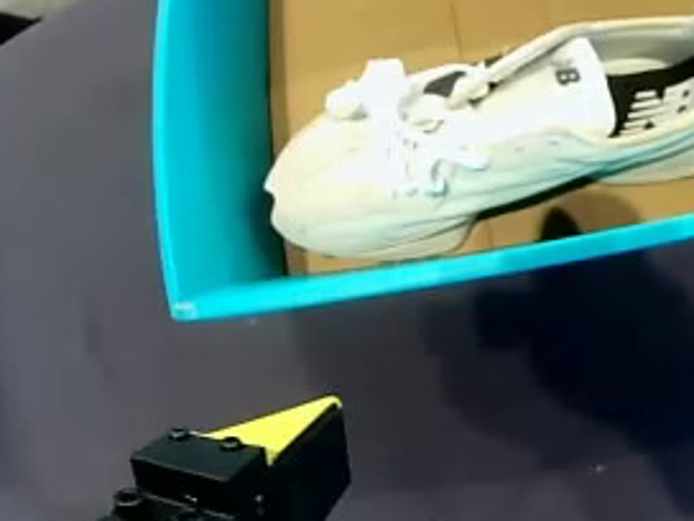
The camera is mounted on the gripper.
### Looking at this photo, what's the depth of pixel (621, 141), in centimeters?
23cm

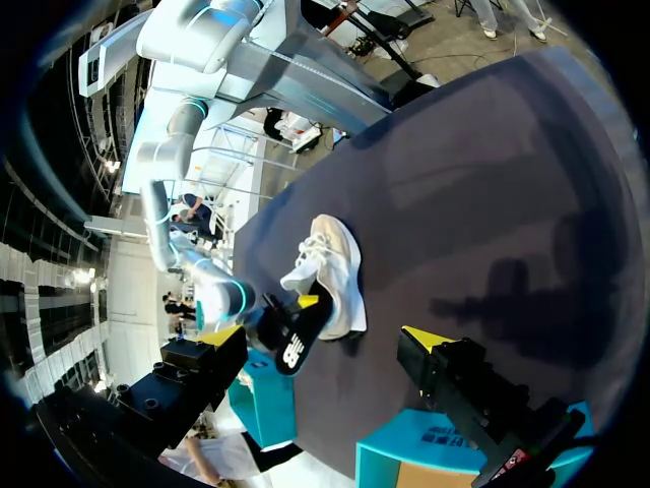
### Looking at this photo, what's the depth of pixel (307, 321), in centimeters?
38cm

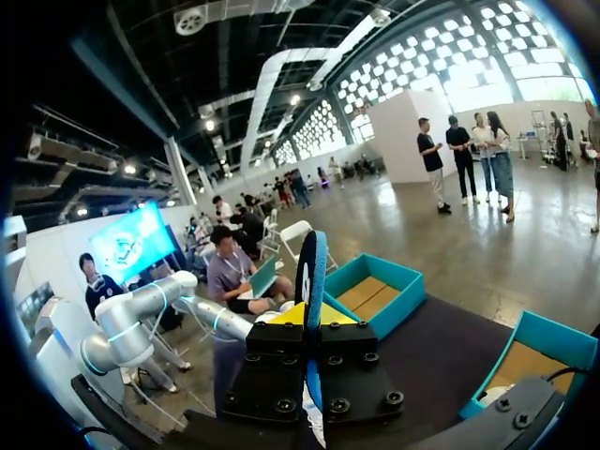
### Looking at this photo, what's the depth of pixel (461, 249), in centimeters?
190cm

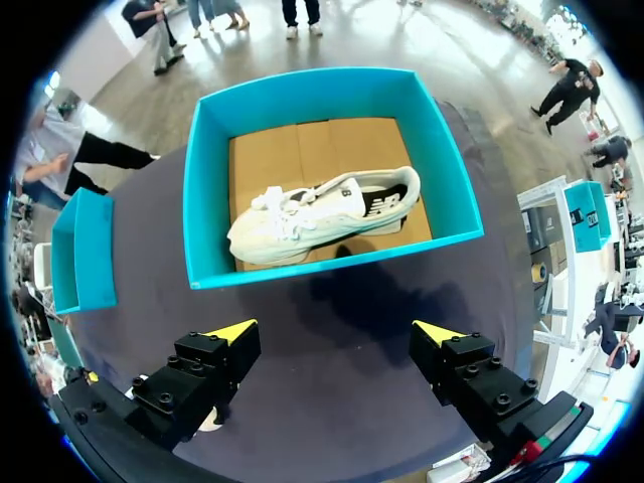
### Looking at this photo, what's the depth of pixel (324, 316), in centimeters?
34cm

